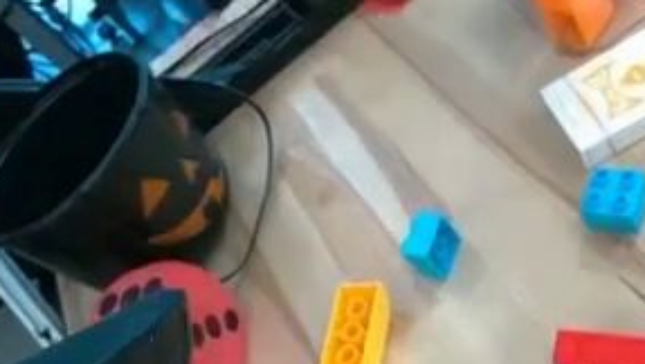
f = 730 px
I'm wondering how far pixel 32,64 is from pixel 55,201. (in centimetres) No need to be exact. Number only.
123
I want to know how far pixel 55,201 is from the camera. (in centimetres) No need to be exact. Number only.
64
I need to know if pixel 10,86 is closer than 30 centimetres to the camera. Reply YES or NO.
NO
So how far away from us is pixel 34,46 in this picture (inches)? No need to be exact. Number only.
68
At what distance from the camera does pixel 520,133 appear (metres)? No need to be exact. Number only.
0.50
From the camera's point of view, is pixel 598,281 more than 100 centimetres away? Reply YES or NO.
NO
